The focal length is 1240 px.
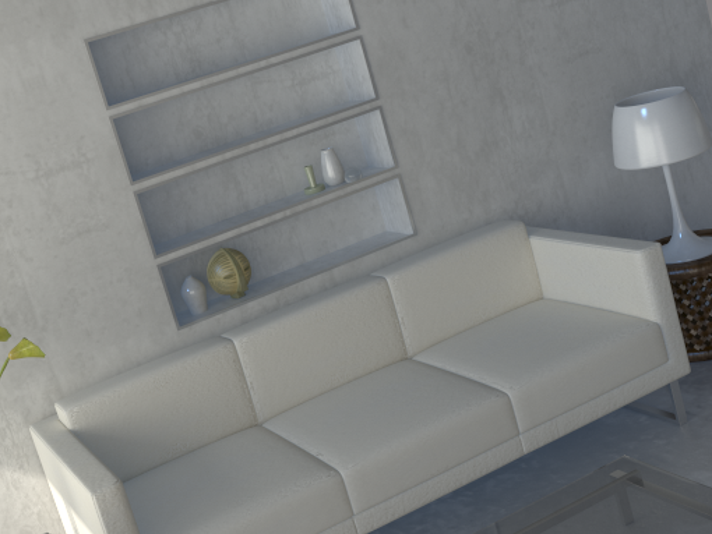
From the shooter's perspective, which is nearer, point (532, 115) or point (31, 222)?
point (31, 222)

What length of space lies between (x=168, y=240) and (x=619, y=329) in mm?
1530

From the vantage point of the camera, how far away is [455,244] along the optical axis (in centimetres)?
424

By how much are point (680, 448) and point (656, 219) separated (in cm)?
130

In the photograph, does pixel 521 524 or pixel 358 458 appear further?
pixel 358 458

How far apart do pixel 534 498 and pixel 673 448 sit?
1.51 ft

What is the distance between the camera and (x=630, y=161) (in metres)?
4.33

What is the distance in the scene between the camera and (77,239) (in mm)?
3880

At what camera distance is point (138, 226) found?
3.96m

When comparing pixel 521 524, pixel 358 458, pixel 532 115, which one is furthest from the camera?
pixel 532 115

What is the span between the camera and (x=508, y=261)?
4308 millimetres

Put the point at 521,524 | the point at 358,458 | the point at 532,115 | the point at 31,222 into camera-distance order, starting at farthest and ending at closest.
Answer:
the point at 532,115
the point at 31,222
the point at 358,458
the point at 521,524

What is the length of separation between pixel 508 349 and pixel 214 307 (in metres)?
1.01

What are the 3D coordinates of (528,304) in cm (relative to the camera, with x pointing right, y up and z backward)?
(60, -13, -434)

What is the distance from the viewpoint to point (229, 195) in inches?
170

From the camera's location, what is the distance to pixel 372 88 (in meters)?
4.29

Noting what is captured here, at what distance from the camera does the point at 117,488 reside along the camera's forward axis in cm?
316

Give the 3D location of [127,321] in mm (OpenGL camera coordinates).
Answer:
(-736, -175, -3980)

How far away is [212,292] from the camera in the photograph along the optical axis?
14.2ft

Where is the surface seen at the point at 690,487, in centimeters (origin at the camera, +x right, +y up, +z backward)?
(84, -55, -317)

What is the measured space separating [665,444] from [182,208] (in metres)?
1.76

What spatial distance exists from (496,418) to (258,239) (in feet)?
3.92

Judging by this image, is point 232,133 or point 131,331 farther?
point 232,133
